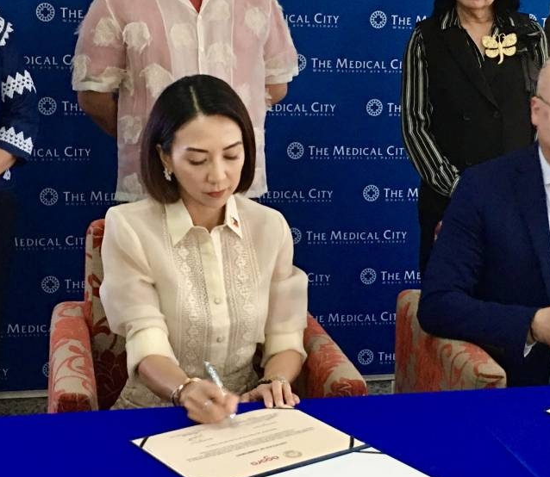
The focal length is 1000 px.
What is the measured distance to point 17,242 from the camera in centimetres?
379

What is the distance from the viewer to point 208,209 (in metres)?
2.03

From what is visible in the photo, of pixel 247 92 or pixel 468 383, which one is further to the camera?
pixel 247 92

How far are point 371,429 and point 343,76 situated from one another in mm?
2522

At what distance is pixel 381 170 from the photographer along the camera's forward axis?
13.0 feet

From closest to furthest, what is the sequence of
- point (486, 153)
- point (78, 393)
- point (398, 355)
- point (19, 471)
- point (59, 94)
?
1. point (19, 471)
2. point (78, 393)
3. point (398, 355)
4. point (486, 153)
5. point (59, 94)

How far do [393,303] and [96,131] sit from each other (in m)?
1.37

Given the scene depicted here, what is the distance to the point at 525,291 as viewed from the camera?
7.00 ft

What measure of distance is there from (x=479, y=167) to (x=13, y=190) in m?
1.62

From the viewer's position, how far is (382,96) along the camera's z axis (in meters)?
3.90

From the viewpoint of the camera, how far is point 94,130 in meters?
3.74

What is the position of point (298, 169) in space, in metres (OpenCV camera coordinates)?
(0.09, -0.27, 3.92)

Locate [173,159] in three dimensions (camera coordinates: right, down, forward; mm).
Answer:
(-200, -157, 1990)

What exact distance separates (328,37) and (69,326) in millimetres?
1986

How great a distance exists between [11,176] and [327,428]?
84.4 inches

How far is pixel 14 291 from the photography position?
12.5 ft

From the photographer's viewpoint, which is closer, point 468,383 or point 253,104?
point 468,383

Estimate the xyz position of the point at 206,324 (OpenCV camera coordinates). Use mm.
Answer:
(-136, 170, 2012)

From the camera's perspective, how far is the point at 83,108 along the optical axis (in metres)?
3.36

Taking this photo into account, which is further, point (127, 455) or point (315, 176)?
point (315, 176)

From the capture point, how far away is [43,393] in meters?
3.97

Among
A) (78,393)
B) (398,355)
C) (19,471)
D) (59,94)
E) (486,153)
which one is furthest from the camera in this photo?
(59,94)

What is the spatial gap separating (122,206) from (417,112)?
1262mm
